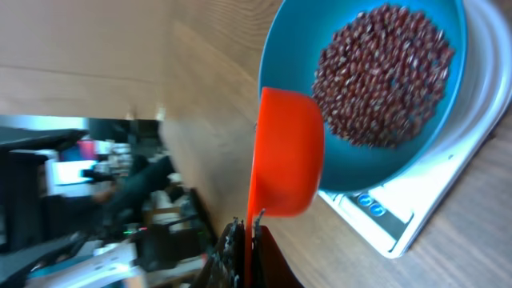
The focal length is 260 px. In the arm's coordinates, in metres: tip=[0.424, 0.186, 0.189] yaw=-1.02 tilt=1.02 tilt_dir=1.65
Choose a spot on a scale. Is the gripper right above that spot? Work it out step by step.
Scale: at (386, 212)
Spot straight below the gripper: (447, 186)
Offset right in the picture ≈ -0.046 m
Offset up in the picture ≈ -0.031 m
Picture right, in the arm's axes = (cos(yaw), sin(yaw)) = (cos(-1.02), sin(-1.02)) = (0.523, -0.852)
Picture up, in the arm's axes = (-sin(yaw), cos(yaw)) = (0.852, 0.523)
Move = offset right × picture right + offset up × picture up = -0.046 × (0.523, -0.852) + (-0.031) × (0.852, 0.523) = (-0.050, 0.023) m
New position = tip + move = (0.424, 0.186) + (-0.050, 0.023) = (0.374, 0.209) m
Distance to move = √((-0.050)² + 0.023²) = 0.055 m
Lined up (within 0.02 m)? 0.055 ≥ 0.02, so no
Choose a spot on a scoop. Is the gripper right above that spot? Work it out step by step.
Scoop: at (289, 141)
Spot straight below the gripper: (447, 186)
Offset right in the picture ≈ 0.000 m
Offset up in the picture ≈ 0.035 m
Picture right, in the arm's axes = (cos(yaw), sin(yaw)) = (cos(-1.02), sin(-1.02)) = (0.523, -0.852)
Picture up, in the arm's axes = (-sin(yaw), cos(yaw)) = (0.852, 0.523)
Move = offset right × picture right + offset up × picture up = 0.000 × (0.523, -0.852) + 0.035 × (0.852, 0.523) = (0.030, 0.018) m
New position = tip + move = (0.424, 0.186) + (0.030, 0.018) = (0.454, 0.204) m
Distance to move = √(0.030² + 0.018²) = 0.035 m
Lined up (within 0.02 m)? 0.035 ≥ 0.02, so no
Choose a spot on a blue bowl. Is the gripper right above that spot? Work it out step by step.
Blue bowl: at (360, 167)
Spot straight below the gripper: (447, 186)
Offset right in the picture ≈ -0.049 m
Offset up in the picture ≈ 0.011 m
Picture right, in the arm's axes = (cos(yaw), sin(yaw)) = (cos(-1.02), sin(-1.02)) = (0.523, -0.852)
Picture up, in the arm's axes = (-sin(yaw), cos(yaw)) = (0.852, 0.523)
Move = offset right × picture right + offset up × picture up = -0.049 × (0.523, -0.852) + 0.011 × (0.852, 0.523) = (-0.016, 0.048) m
New position = tip + move = (0.424, 0.186) + (-0.016, 0.048) = (0.408, 0.234) m
Distance to move = √((-0.016)² + 0.048²) = 0.051 m
Lined up (within 0.02 m)? 0.051 ≥ 0.02, so no
